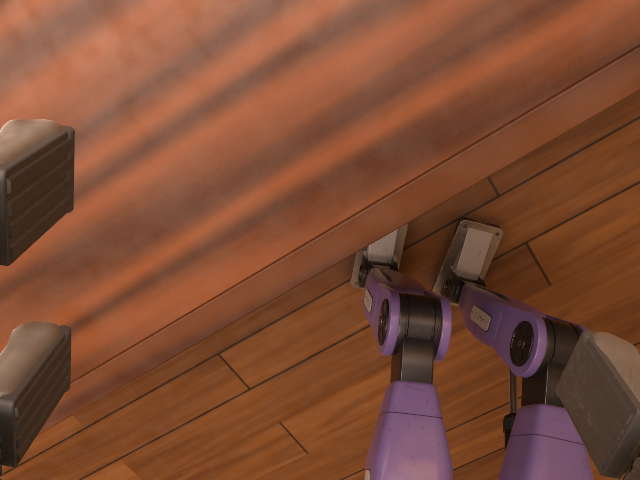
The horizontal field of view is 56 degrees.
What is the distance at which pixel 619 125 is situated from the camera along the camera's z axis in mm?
1195

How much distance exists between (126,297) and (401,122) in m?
0.277

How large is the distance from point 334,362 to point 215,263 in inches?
39.85

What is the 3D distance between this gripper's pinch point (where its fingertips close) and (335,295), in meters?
1.236

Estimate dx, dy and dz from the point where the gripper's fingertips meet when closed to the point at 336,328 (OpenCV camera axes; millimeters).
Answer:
(37, 191, 1271)

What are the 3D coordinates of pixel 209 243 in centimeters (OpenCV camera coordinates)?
(-9.1, 0.3, 49.5)

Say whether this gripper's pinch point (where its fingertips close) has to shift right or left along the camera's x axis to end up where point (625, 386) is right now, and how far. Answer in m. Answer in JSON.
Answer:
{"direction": "right", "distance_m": 0.066}

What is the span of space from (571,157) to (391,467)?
31.08 inches

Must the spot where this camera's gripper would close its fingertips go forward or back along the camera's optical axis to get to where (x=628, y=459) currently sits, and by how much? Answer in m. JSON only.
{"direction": "back", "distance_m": 0.021}

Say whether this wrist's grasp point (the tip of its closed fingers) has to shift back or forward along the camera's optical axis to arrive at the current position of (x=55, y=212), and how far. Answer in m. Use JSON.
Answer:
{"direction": "back", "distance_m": 0.024}

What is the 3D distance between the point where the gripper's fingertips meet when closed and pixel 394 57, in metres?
0.316

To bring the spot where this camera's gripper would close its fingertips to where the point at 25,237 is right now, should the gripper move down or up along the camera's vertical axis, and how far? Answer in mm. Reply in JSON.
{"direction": "up", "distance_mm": 20}

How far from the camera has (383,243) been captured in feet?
4.181

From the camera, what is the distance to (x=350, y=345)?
4.739 feet

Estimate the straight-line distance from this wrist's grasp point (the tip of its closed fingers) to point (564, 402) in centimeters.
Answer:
6.5

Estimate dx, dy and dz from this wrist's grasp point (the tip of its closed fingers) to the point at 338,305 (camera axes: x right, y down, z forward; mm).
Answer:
(41, 133, 1242)

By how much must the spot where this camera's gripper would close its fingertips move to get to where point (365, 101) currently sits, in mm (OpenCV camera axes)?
(32, -121, 288)

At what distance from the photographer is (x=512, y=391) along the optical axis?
0.951 metres

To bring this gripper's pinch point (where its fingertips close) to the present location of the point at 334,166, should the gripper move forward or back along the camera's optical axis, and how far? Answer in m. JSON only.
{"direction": "forward", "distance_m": 0.310}

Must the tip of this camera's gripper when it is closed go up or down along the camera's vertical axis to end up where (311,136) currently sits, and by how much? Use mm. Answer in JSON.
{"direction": "up", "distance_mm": 98}
